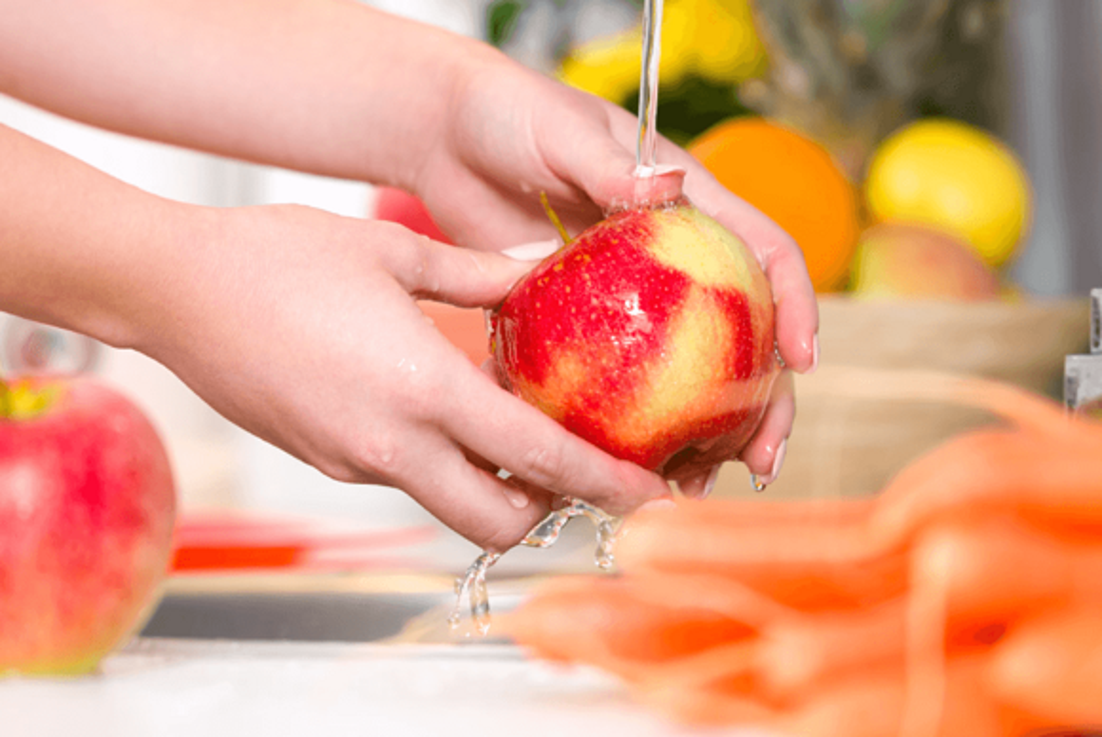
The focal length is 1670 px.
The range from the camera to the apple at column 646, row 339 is 46.0 cm.
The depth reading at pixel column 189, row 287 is 46.7 cm.
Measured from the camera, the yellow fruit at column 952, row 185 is 68.5 cm away.
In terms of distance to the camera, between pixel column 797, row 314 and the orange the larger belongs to the orange.
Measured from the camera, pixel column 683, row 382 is 46.2 cm away.
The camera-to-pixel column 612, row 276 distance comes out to 46.0 cm.
